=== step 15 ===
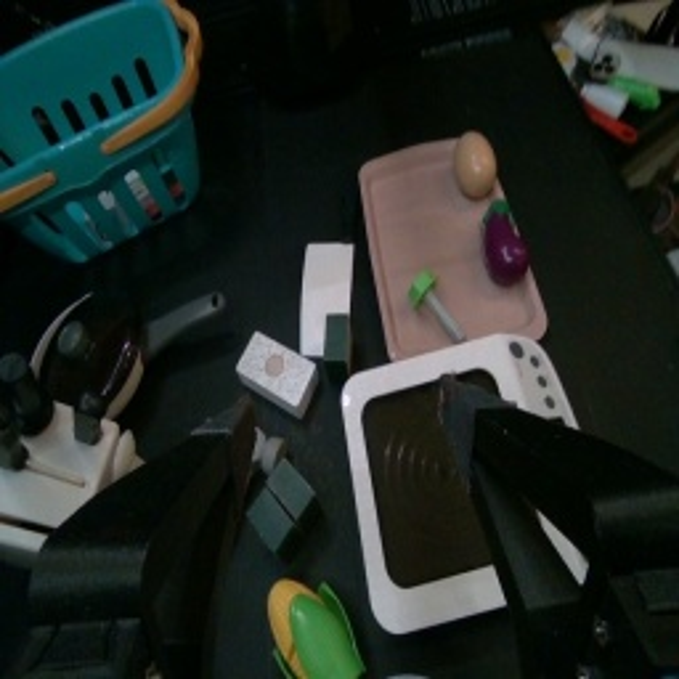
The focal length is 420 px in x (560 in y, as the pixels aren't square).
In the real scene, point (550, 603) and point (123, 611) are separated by 0.09m, point to point.
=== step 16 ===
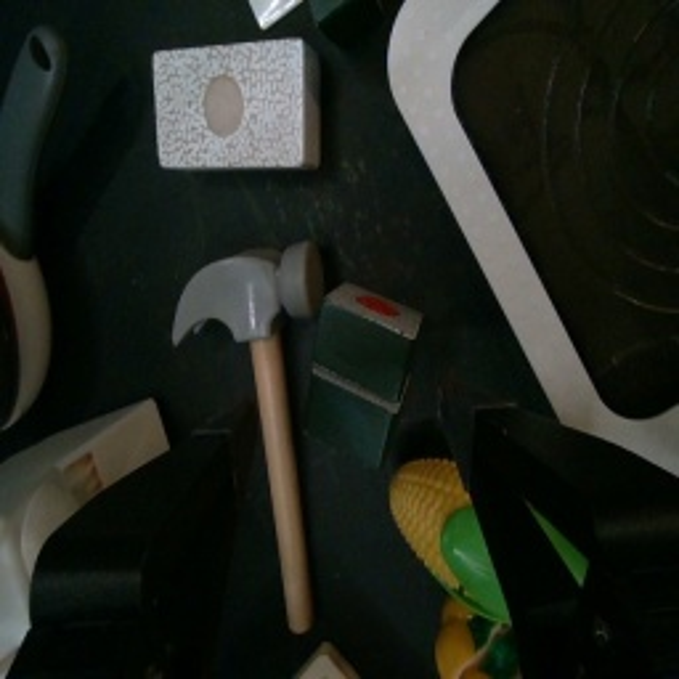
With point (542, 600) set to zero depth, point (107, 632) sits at -0.03m.
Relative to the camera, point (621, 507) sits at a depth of 0.07m.
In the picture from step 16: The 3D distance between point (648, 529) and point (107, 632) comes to 0.09m.
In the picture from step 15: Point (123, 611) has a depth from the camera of 0.07m.
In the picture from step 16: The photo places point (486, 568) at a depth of 0.15m.
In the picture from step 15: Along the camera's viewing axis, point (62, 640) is 0.07m out.
